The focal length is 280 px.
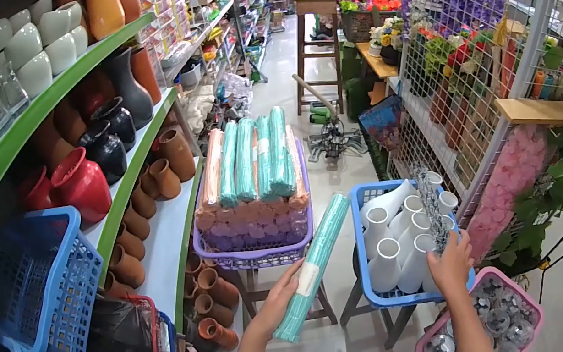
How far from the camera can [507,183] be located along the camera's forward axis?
61.8 centimetres

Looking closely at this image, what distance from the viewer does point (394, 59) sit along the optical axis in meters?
1.646

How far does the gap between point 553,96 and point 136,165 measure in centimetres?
126.0

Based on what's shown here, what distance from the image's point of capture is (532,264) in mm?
938

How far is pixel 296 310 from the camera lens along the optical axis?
1.446ft

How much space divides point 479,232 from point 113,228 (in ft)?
3.585

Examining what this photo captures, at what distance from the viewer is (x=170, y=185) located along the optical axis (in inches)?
45.48

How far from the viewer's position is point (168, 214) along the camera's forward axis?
1136 mm

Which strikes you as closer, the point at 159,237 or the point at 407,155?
the point at 159,237

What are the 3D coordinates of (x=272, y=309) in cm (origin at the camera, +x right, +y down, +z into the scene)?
(-2.2, 22.2, 43.1)

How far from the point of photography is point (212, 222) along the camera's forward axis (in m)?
0.716

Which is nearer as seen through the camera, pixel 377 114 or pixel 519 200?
pixel 519 200

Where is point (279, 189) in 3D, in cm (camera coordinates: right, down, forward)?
(-0.5, 3.0, 65.0)

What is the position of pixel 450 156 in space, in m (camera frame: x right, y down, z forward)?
(0.684, -0.084, 0.993)

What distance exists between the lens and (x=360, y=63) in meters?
2.633

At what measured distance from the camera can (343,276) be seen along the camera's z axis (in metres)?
1.358

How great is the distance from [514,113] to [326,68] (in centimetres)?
416.0

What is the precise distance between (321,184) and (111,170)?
4.855ft

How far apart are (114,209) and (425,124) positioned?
51.08 inches

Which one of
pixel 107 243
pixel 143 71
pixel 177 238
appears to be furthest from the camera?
pixel 177 238

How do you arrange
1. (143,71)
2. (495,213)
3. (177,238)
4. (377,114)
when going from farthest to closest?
1. (377,114)
2. (177,238)
3. (143,71)
4. (495,213)

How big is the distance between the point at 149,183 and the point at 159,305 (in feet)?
1.762

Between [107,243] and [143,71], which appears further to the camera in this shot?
[143,71]
